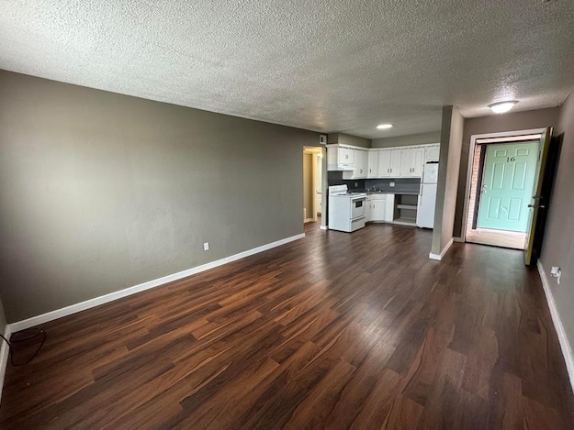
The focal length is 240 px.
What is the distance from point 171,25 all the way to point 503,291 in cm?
412

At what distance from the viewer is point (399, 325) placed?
2.27 metres

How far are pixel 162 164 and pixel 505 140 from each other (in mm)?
6415

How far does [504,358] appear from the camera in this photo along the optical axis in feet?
6.04

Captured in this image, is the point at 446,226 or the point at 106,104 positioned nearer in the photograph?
the point at 106,104

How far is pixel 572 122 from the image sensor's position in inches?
107

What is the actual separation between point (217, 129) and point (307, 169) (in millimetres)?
3874

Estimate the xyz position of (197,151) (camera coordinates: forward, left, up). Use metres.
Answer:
(3.41, 1.27, 0.90)

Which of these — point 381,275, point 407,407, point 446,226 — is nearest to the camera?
point 407,407

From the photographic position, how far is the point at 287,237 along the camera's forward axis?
508 cm

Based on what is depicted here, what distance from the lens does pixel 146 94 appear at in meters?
2.74

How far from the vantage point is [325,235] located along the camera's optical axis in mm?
5667

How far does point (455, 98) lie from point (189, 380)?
4.14 meters

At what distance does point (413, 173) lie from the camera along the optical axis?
6.28 m

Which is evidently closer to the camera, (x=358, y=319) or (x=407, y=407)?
(x=407, y=407)

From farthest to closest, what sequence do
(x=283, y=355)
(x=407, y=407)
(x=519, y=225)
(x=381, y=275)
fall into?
(x=519, y=225)
(x=381, y=275)
(x=283, y=355)
(x=407, y=407)

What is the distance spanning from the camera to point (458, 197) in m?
4.72

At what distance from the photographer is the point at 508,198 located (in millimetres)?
5402

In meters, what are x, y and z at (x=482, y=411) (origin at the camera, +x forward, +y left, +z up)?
(1.44, -1.16, -1.17)

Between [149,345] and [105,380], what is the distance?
1.23 feet

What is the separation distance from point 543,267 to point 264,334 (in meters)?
3.78

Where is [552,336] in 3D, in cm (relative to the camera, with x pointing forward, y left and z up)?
(206, -225, -104)

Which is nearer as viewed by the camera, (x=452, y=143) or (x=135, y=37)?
(x=135, y=37)
